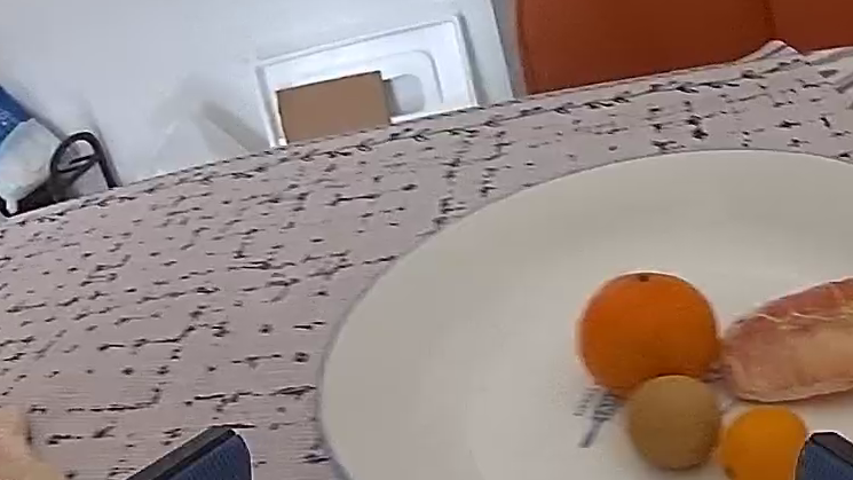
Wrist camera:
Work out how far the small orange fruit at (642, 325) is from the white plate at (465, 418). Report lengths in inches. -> Somewhere around 2.6 inches.
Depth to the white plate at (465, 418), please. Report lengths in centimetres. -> Looks like 26.9 centimetres.
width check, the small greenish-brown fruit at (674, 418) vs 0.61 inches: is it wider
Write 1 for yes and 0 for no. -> 1
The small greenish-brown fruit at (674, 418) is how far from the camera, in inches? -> About 8.9 inches from the camera.
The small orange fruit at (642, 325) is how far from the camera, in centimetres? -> Looks like 24.9 centimetres.
